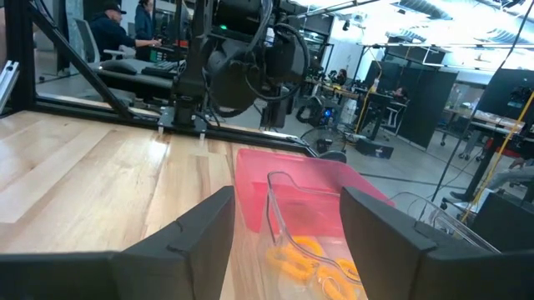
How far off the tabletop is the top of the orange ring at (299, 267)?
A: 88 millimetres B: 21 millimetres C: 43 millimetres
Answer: C
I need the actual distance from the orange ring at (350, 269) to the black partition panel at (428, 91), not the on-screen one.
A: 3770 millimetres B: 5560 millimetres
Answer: B
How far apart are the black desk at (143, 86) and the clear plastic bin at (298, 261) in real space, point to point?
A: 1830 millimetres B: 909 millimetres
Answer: B
